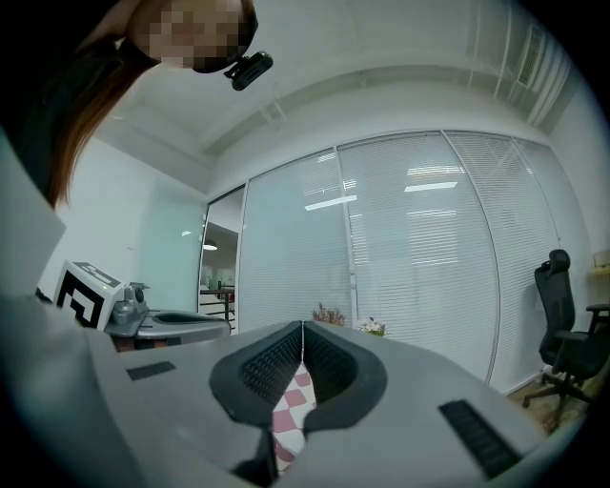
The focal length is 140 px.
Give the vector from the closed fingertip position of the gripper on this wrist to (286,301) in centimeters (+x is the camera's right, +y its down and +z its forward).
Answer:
(-14.0, 36.6, 98.1)

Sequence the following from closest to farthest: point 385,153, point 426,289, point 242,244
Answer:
point 426,289 < point 385,153 < point 242,244

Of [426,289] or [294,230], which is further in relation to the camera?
[294,230]

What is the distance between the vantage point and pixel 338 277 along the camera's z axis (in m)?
0.974

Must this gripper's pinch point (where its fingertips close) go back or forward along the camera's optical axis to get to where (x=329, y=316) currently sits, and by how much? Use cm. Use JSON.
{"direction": "forward", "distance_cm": 62.2}

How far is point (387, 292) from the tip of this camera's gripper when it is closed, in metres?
0.918

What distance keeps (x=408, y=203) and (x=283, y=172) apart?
1.206 meters

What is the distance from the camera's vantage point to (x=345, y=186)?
109.6 centimetres

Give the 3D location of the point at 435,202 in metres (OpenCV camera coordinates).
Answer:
(0.913, -0.322, 0.788)

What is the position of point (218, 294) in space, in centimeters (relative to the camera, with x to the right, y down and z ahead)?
(-153.0, 82.7, 227.0)

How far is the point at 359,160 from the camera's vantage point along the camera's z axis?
1093 mm

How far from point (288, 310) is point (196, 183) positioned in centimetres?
236.3

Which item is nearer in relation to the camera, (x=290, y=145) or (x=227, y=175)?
(x=290, y=145)

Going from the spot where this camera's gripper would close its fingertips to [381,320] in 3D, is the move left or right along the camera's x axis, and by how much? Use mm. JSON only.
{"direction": "right", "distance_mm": 404}

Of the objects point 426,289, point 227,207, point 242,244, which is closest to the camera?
point 426,289

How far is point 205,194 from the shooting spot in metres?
1.968

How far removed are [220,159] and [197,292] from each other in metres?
2.216

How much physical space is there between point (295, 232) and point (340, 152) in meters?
0.874

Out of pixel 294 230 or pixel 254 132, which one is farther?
pixel 254 132

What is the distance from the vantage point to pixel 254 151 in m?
1.736

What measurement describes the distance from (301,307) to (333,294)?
10.26 inches

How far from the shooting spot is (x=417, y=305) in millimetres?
725

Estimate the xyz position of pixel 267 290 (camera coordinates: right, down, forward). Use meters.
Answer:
(-0.322, 0.357, 1.179)

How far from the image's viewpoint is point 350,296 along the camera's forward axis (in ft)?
3.004

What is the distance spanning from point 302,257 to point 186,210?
183.9 cm

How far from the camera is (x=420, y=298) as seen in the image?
28.58 inches

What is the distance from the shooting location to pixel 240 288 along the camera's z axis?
1305 millimetres
